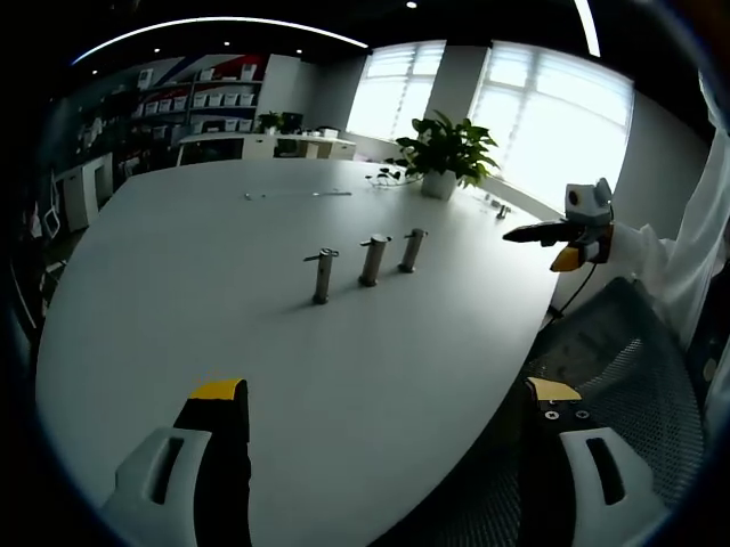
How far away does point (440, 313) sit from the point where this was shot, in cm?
That's 30.1 centimeters.
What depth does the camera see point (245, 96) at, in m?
3.224 meters or so.
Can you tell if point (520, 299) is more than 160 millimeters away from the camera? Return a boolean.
true
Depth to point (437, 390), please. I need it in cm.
Roughly 20.4 centimeters from the viewpoint.
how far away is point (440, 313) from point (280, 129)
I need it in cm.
They're about 361.0 centimeters apart.
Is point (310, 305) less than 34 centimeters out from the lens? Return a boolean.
true
